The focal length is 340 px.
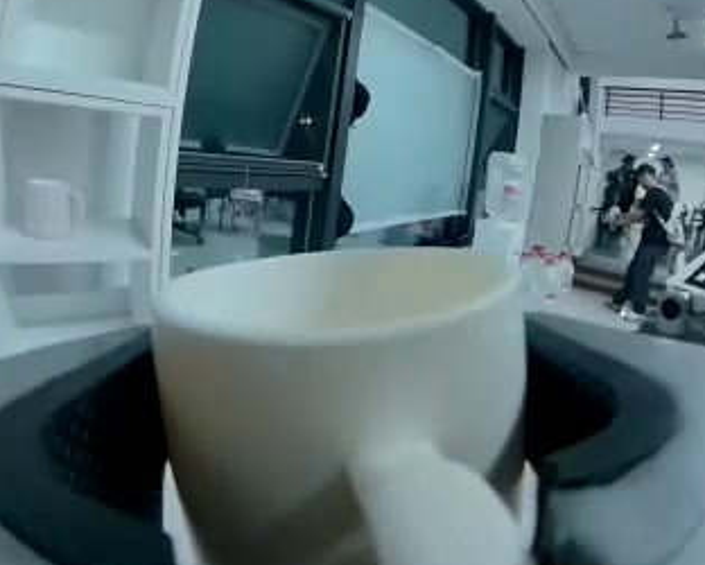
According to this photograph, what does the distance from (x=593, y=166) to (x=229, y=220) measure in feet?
12.510

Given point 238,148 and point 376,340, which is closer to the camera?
point 376,340

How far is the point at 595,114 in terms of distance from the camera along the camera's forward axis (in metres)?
5.749

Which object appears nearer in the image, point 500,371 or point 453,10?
point 500,371

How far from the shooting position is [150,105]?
437 mm

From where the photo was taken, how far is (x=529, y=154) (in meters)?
3.174

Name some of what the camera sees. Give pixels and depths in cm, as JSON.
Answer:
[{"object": "cup", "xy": [335, 401], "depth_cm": 5.7}]

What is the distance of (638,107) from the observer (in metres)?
5.295

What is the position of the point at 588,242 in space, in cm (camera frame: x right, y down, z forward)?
(302.5, -32.4, 399.8)

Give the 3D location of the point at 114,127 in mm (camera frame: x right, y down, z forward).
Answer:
(-559, -322, 625)

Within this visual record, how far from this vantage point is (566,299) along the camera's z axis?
10.731ft

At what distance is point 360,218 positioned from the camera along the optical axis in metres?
1.963

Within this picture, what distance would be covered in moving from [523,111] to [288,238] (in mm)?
2970

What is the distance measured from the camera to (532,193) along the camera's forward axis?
323.1 cm

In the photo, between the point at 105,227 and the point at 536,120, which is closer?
the point at 105,227

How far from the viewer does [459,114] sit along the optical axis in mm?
2414

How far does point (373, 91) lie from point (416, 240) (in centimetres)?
132.2

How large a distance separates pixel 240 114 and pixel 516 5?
2.593 m
